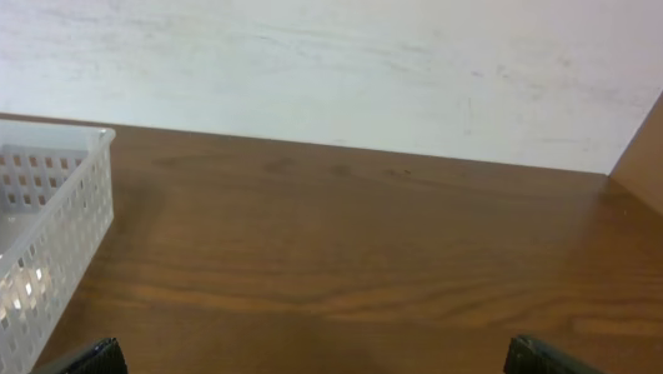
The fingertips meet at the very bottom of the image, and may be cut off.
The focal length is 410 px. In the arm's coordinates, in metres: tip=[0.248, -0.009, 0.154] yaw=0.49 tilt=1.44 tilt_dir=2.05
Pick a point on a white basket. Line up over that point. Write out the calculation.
White basket: pixel (36, 235)
Where the gripper would land: below the picture
Offset right in the picture ≈ -0.157 m
Offset up in the picture ≈ 0.138 m
Picture right, in the arm's axes = (cos(yaw), sin(yaw)) = (cos(0.49), sin(0.49)) = (0.882, 0.471)
Picture up, in the arm's axes = (-sin(yaw), cos(yaw)) = (-0.471, 0.882)
Move = offset right · picture right + offset up · picture up = -0.157 · (0.882, 0.471) + 0.138 · (-0.471, 0.882) = (-0.203, 0.048) m
Goal = tip + move = (0.248, -0.009) + (-0.203, 0.048) = (0.045, 0.039) m
Length of the move = √((-0.203)² + 0.048²) = 0.209 m
Lined up already (within 0.02 m)? 0.209 ≥ 0.02, so no
